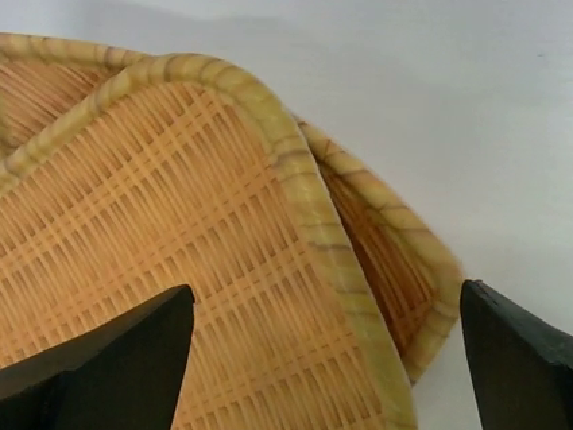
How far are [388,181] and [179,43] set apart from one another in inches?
4.87

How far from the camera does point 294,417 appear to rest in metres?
0.186

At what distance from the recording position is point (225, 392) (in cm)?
19.7

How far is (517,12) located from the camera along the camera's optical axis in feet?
0.599

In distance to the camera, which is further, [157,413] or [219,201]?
[219,201]

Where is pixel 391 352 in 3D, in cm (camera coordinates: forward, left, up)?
(16.3, -3.3, -4.3)

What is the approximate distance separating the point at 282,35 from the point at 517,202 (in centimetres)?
12.1

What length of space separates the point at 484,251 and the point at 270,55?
0.403 ft

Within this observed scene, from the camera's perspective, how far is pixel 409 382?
6.44 inches

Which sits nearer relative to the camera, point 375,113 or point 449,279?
point 449,279

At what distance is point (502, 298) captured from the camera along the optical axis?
4.86 inches

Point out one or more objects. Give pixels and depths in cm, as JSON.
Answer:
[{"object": "top plate", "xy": [188, 210], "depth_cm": 20.3}]

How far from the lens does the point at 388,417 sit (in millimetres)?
163

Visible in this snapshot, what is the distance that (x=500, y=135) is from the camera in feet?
0.611

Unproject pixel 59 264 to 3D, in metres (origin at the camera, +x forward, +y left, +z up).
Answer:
(0.236, 0.095, -0.021)

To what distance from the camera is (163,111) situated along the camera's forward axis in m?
0.203

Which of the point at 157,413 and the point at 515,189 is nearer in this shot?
the point at 157,413

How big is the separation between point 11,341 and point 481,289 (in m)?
0.216
